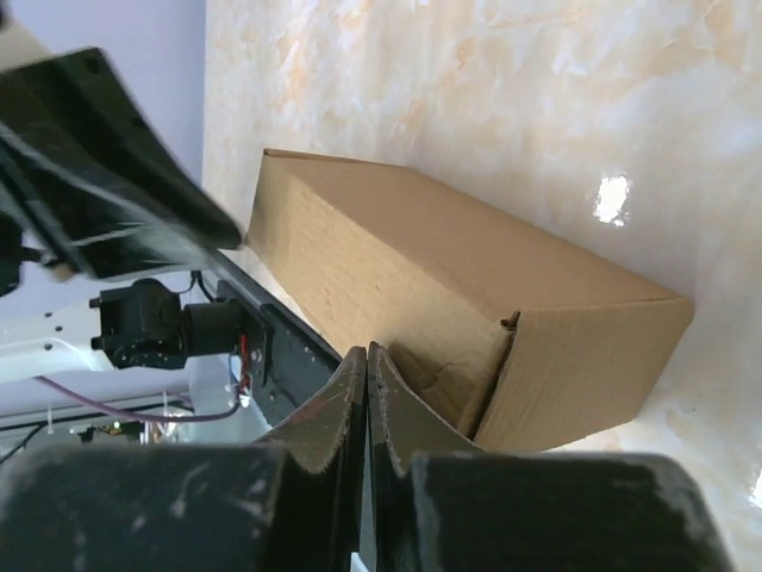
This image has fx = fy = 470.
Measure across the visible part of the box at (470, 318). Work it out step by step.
Actual size ≈ 19.4 cm
Opposite edges: (252, 217), (644, 400)
Size in the image = √((644 - 252)² + (400 - 217)²) = 433 px
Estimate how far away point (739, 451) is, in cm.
14.6
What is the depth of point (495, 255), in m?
0.15
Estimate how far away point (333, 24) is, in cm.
35.5
